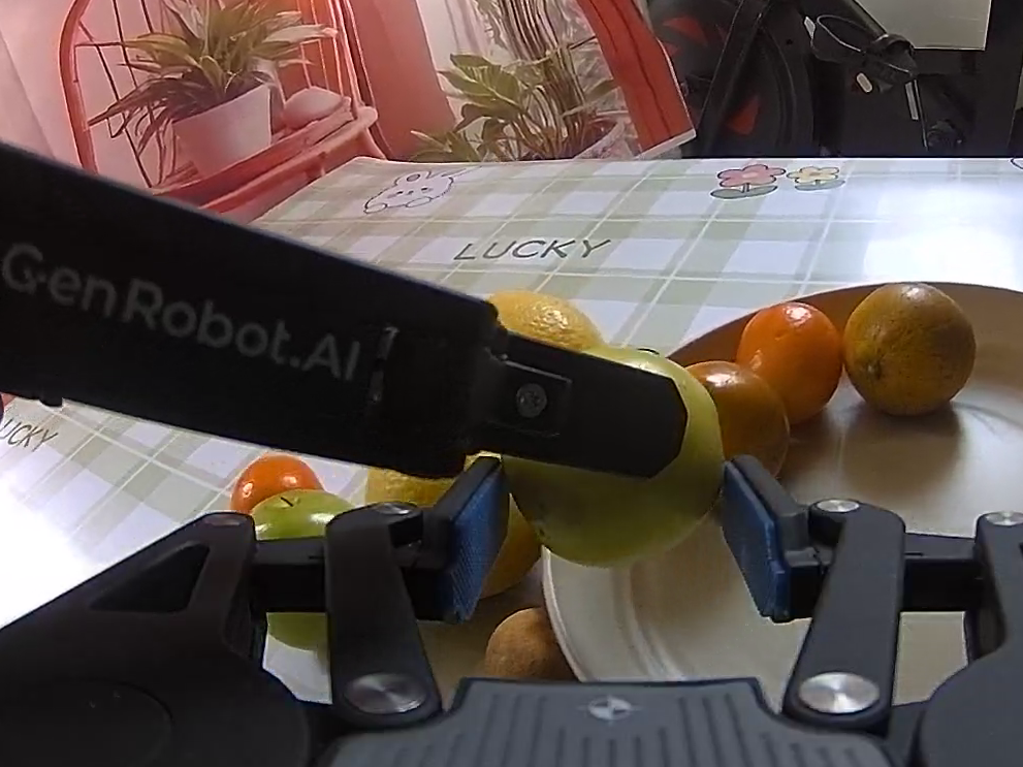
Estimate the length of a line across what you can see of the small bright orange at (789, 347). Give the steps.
Actual size ≈ 3.7 cm
Opposite edges: (758, 311), (831, 396)
Size in the image = √((831 − 758)² + (396 − 311)²) = 112 px
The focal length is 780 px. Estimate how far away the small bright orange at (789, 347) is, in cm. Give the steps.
Depth = focal length × actual size ÷ size in the image = 780 × 3.7 ÷ 112 = 25.8 cm
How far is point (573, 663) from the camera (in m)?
0.16
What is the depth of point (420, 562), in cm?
9.0
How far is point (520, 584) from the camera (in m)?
0.21
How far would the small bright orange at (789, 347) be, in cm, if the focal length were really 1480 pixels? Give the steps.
Depth = focal length × actual size ÷ size in the image = 1480 × 3.7 ÷ 112 = 48.9 cm
